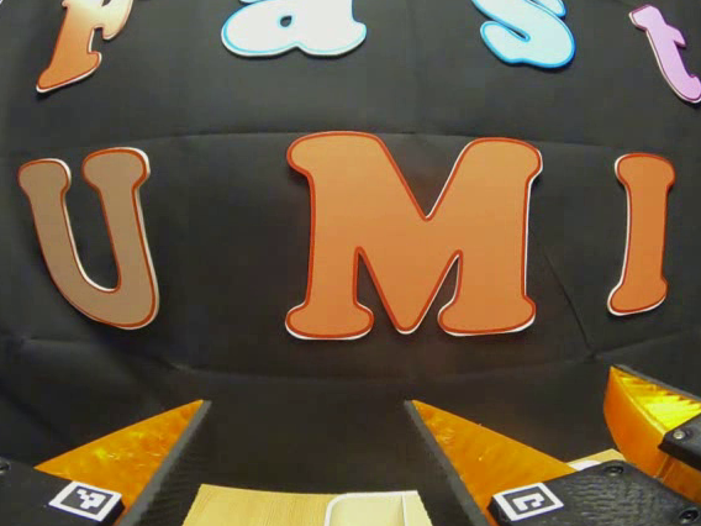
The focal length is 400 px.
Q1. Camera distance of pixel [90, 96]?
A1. 488 mm

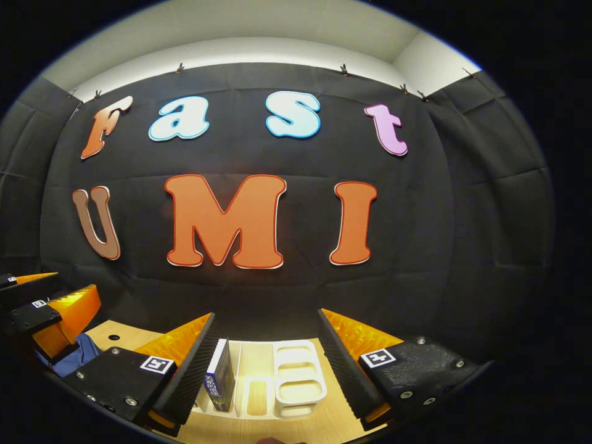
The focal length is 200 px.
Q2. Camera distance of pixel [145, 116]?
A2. 413 mm

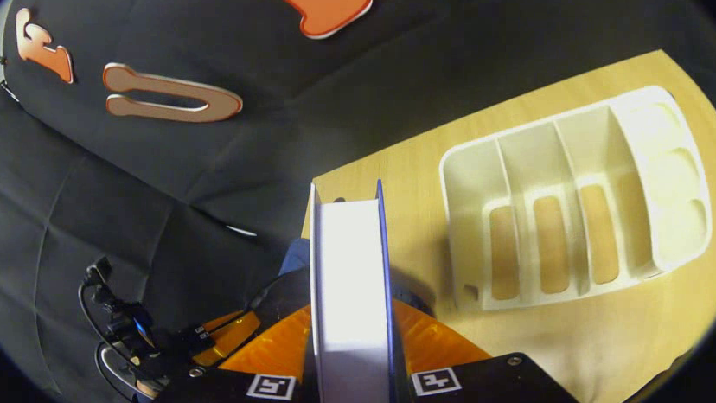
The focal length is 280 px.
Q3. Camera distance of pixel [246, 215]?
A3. 944 mm

